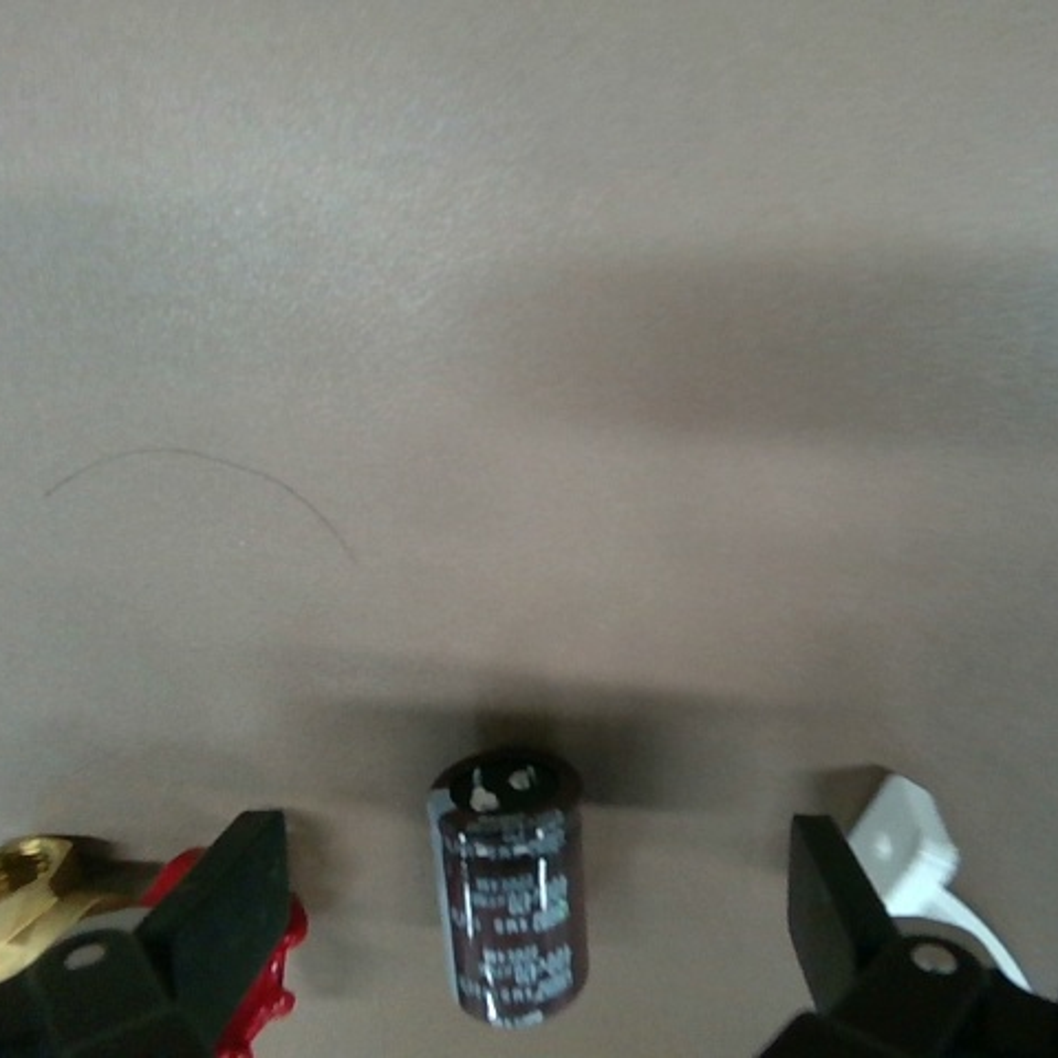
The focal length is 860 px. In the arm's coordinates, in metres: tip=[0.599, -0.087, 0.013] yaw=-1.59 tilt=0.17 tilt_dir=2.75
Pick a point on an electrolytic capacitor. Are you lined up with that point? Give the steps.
Electrolytic capacitor: pixel (503, 810)
Spot straight below the gripper: (537, 861)
Gap right in the picture ≈ -0.006 m
Gap up in the picture ≈ 0.012 m
Picture right, in the arm's axes = (cos(yaw), sin(yaw)) = (cos(-1.59), sin(-1.59)) = (-0.019, -1.000)
Picture up, in the arm's axes = (-sin(yaw), cos(yaw)) = (1.000, -0.019)
Move = gap right · picture right + gap up · picture up = -0.006 · (-0.019, -1.000) + 0.012 · (1.000, -0.019) = (0.012, 0.006) m
Goal = tip + move = (0.599, -0.087) + (0.012, 0.006) = (0.611, -0.081) m
Distance to move = √(0.012² + 0.006²) = 0.013 m
Lined up (within 0.02 m)? 0.013 < 0.02, so yes
